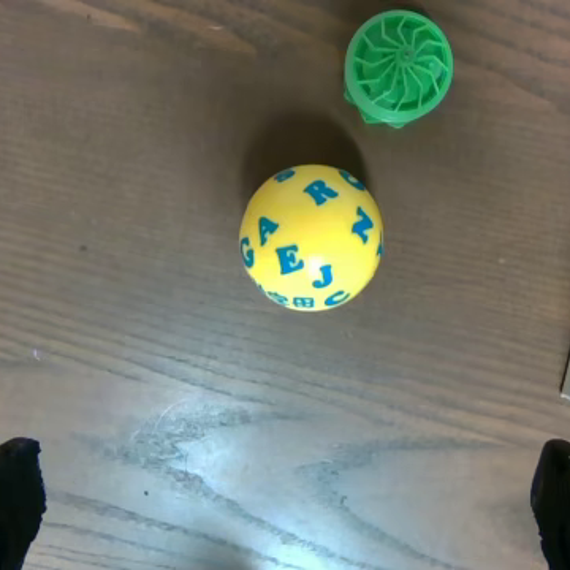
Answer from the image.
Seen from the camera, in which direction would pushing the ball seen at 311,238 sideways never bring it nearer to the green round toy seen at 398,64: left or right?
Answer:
left
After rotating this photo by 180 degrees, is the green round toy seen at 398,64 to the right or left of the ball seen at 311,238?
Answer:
left
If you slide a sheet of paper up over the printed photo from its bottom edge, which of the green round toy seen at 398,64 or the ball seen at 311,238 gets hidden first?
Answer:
the ball
